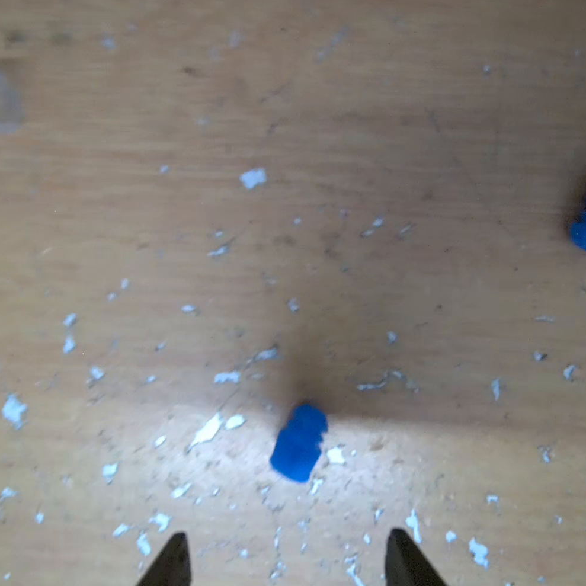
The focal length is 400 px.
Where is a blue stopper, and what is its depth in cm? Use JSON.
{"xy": [298, 442], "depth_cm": 12.8}
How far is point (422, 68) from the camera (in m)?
0.12
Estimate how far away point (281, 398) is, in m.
0.14
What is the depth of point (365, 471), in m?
0.14
